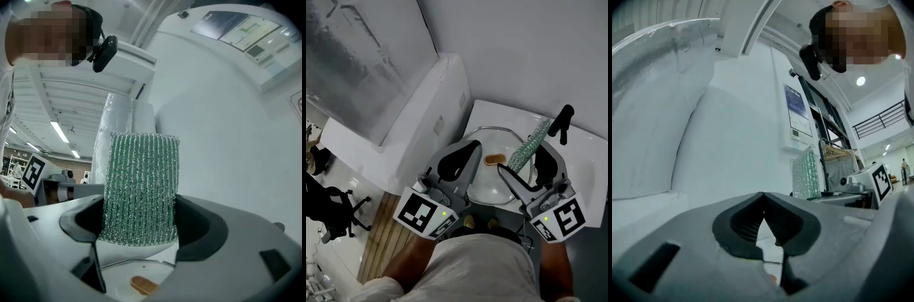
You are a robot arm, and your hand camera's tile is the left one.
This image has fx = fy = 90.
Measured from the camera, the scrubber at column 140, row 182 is 10.2 centimeters away.
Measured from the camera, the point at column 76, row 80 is 96.6 centimeters away.
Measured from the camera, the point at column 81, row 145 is 311.6 centimeters away.
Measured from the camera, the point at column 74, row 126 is 201.7 centimeters away.
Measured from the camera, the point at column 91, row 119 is 192.2 centimeters away.
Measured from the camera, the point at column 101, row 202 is 8.3 centimeters away.
